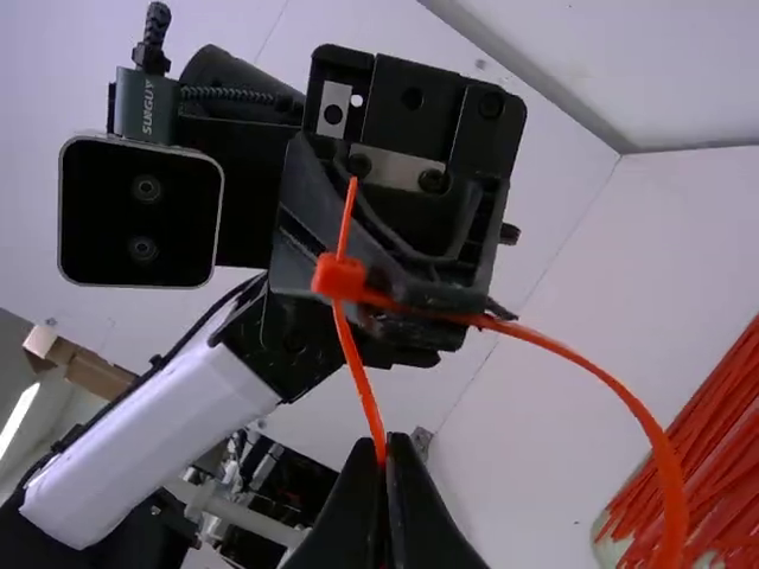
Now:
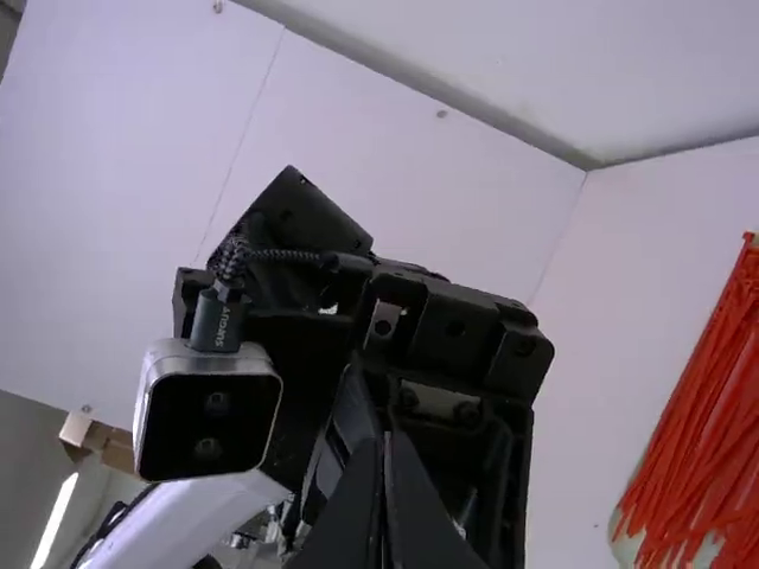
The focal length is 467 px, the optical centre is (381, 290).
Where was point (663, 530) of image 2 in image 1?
[654, 541]
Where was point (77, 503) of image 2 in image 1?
[36, 413]
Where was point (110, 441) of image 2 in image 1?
[76, 358]
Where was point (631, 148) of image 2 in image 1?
[677, 136]
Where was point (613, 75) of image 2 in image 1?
[689, 45]
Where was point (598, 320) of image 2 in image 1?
[610, 313]
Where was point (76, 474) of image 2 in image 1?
[37, 385]
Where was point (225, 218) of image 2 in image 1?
hidden
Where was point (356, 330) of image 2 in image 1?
moved
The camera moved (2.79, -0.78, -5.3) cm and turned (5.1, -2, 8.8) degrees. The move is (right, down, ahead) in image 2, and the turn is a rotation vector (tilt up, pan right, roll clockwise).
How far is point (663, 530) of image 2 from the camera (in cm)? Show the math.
Same point in image 1: (654, 541)
Lens distortion: small
Corrected for the turn = (654, 541) rotated by (-5.1, 2, -8.8) degrees = (733, 553)
Disparity in x = 733 − 663 = 70 px
Pixels from centre = 733 − 381 = 352 px
Depth = (focal length × move right − pixels from centre × move ahead) / disparity = (467 × 2.79 − 352 × (-5.3)) / 70 = (1302.93 − (-1865.6)) / 70 = 3168.53 / 70 = 45.3 cm
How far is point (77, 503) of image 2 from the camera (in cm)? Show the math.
Same point in image 1: (36, 413)
Lens distortion: small
Corrected for the turn = (36, 413) rotated by (-5.1, 2, -8.8) degrees = (76, 506)
Disparity in y = 506 − 503 = 3 px, too small to triangulate
Depth ≈ 349.8 cm
